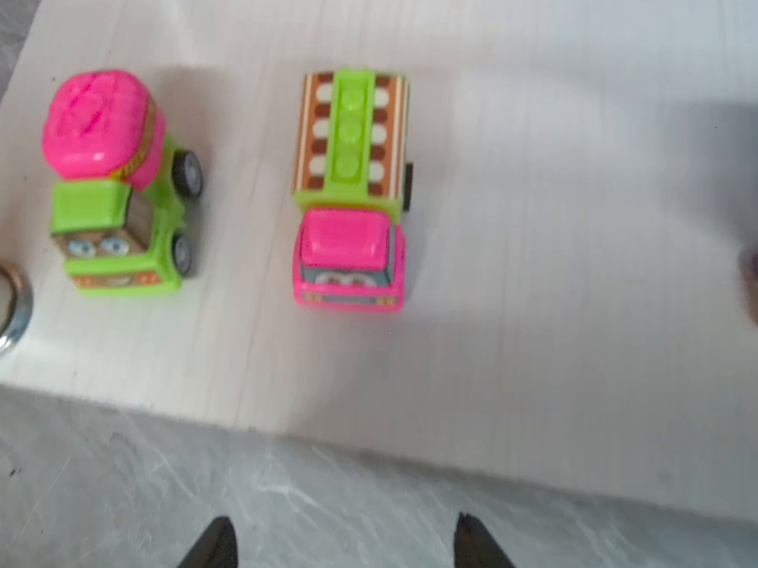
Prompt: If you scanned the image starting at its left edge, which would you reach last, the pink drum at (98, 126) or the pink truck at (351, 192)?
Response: The pink truck.

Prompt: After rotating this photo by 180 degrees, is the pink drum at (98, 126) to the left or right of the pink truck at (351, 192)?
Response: Right.

